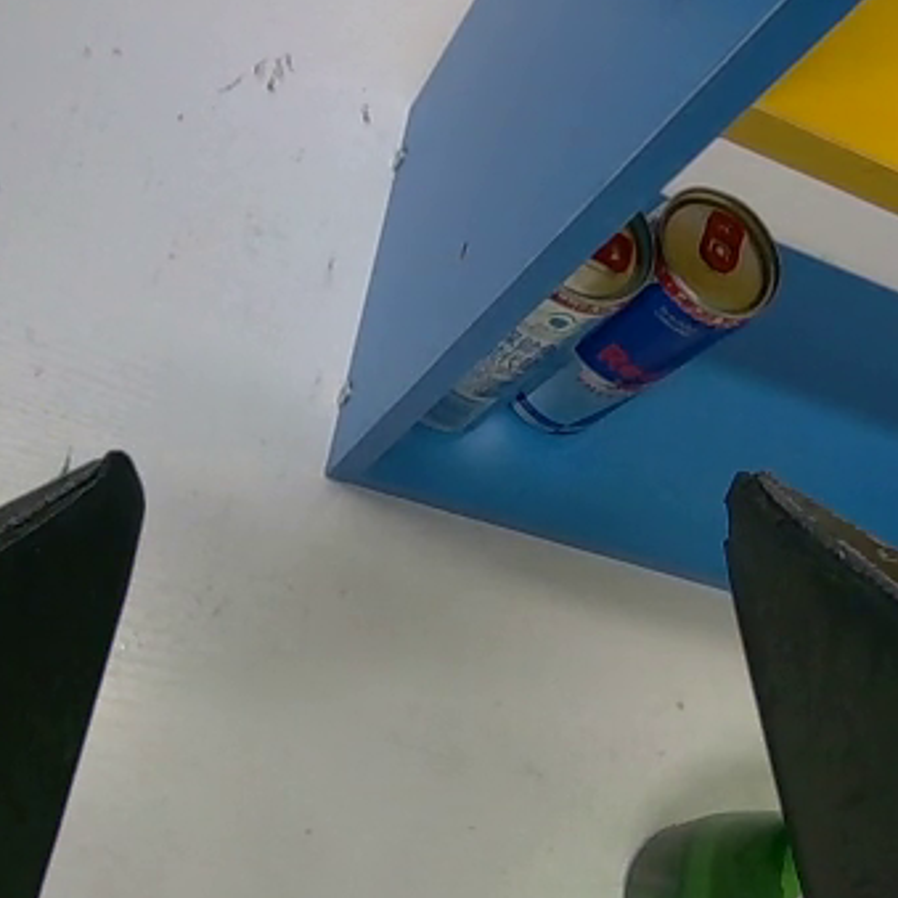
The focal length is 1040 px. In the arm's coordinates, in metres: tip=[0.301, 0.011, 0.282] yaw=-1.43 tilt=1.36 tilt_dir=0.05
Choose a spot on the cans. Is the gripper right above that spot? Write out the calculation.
Cans: at (647, 321)
Where the gripper would land: (159, 717)
Gap right in the image ≈ 0.136 m
Gap up in the image ≈ 0.131 m
Image right, in the arm's axes = (cos(yaw), sin(yaw)) = (cos(-1.43), sin(-1.43)) = (0.140, -0.990)
Image up, in the arm's axes = (-sin(yaw), cos(yaw)) = (0.990, 0.140)
Move = gap right · image right + gap up · image up = 0.136 · (0.140, -0.990) + 0.131 · (0.990, 0.140) = (0.149, -0.116) m
Goal = tip + move = (0.301, 0.011) + (0.149, -0.116) = (0.450, -0.105) m
Distance to move = √(0.149² + (-0.116)²) = 0.189 m
Lined up (within 0.02 m)? 0.189 ≥ 0.02, so no
